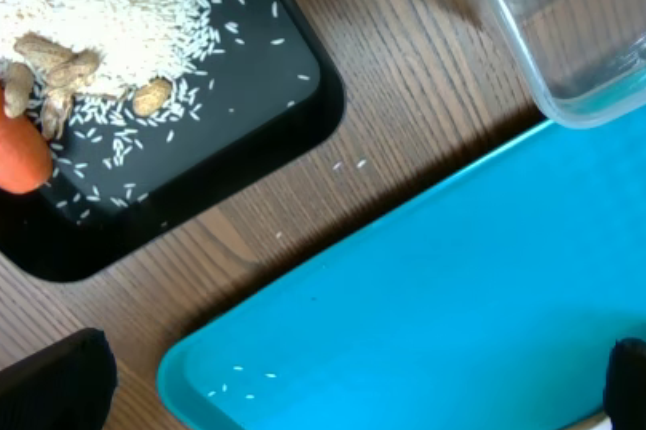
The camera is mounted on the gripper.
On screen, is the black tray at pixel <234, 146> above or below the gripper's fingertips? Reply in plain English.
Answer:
The black tray at pixel <234, 146> appears above the gripper's fingertips in the image.
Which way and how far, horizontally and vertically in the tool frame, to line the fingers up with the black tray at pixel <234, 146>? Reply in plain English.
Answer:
To line the gripper up with the black tray at pixel <234, 146> in its own frame, it should move 6.9 cm to the left and 3.8 cm down.
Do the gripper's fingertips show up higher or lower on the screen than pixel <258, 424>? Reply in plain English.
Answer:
The gripper's fingertips are higher in the 2D image.
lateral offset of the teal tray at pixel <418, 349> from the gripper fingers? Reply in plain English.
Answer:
About 4.0 cm to the right.
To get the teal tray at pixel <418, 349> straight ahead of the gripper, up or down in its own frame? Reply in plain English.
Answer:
In the end effector's frame, pointing straight at the teal tray at pixel <418, 349> requires the gripper to move down.
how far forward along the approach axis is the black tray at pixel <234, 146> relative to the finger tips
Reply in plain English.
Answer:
Approx. 18.9 cm.
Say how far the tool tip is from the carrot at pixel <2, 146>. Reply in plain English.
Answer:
The fingertips are 22.5 cm from the carrot at pixel <2, 146>.
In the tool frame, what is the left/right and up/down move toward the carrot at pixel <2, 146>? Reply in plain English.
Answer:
The alignment correction needed for the carrot at pixel <2, 146> in the end effector's frame is 16.7 cm to the left and 2.2 cm down.
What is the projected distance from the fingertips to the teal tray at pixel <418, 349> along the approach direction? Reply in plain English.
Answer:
20.2 cm forward.
